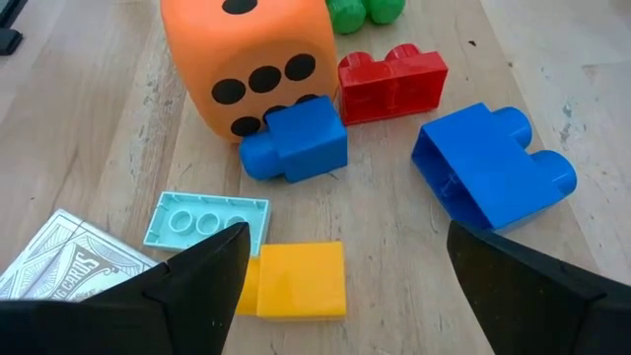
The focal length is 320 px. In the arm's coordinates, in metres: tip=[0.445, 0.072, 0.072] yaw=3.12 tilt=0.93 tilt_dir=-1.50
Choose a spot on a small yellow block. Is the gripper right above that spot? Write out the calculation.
Small yellow block: pixel (301, 276)
Going straight down, the gripper lands at: (352, 282)
Error right in the image ≈ -0.022 m
Error up in the image ≈ -0.005 m
Image right, in the arm's axes = (cos(yaw), sin(yaw)) = (cos(3.12), sin(3.12)) = (-1.000, 0.022)
Image up, in the arm's axes = (-sin(yaw), cos(yaw)) = (-0.022, -1.000)
Move = error right * image right + error up * image up = -0.022 * (-1.000, 0.022) + (-0.005) * (-0.022, -1.000) = (0.022, 0.005) m
Target = tip + move = (0.445, 0.072) + (0.022, 0.005) = (0.467, 0.077) m
Distance to move = sqrt(0.022^2 + 0.005^2) = 0.023 m
Lined up (within 0.02 m)? 0.023 >= 0.02, so no
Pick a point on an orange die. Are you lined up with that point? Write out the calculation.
Orange die: pixel (252, 45)
Going straight down, the gripper lands at: (352, 282)
Error right in the image ≈ -0.039 m
Error up in the image ≈ 0.085 m
Image right, in the arm's axes = (cos(yaw), sin(yaw)) = (cos(3.12), sin(3.12)) = (-1.000, 0.022)
Image up, in the arm's axes = (-sin(yaw), cos(yaw)) = (-0.022, -1.000)
Move = error right * image right + error up * image up = -0.039 * (-1.000, 0.022) + 0.085 * (-0.022, -1.000) = (0.037, -0.086) m
Target = tip + move = (0.445, 0.072) + (0.037, -0.086) = (0.482, -0.014) m
Distance to move = sqrt(0.037^2 + (-0.086)^2) = 0.094 m
Lined up (within 0.02 m)? 0.094 >= 0.02, so no
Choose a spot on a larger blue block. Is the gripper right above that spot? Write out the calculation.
Larger blue block: pixel (496, 183)
Going straight down, the gripper lands at: (352, 282)
Error right in the image ≈ 0.070 m
Error up in the image ≈ 0.036 m
Image right, in the arm's axes = (cos(yaw), sin(yaw)) = (cos(3.12), sin(3.12)) = (-1.000, 0.022)
Image up, in the arm's axes = (-sin(yaw), cos(yaw)) = (-0.022, -1.000)
Move = error right * image right + error up * image up = 0.070 * (-1.000, 0.022) + 0.036 * (-0.022, -1.000) = (-0.071, -0.034) m
Target = tip + move = (0.445, 0.072) + (-0.071, -0.034) = (0.374, 0.038) m
Distance to move = sqrt((-0.071)^2 + (-0.034)^2) = 0.079 m
Lined up (within 0.02 m)? 0.079 >= 0.02, so no
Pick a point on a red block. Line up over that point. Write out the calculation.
Red block: pixel (392, 87)
Going straight down, the gripper lands at: (352, 282)
Error right in the image ≈ 0.031 m
Error up in the image ≈ 0.105 m
Image right, in the arm's axes = (cos(yaw), sin(yaw)) = (cos(3.12), sin(3.12)) = (-1.000, 0.022)
Image up, in the arm's axes = (-sin(yaw), cos(yaw)) = (-0.022, -1.000)
Move = error right * image right + error up * image up = 0.031 * (-1.000, 0.022) + 0.105 * (-0.022, -1.000) = (-0.033, -0.104) m
Target = tip + move = (0.445, 0.072) + (-0.033, -0.104) = (0.412, -0.032) m
Distance to move = sqrt((-0.033)^2 + (-0.104)^2) = 0.109 m
Lined up before moving (within 0.02 m)? 0.109 >= 0.02, so no
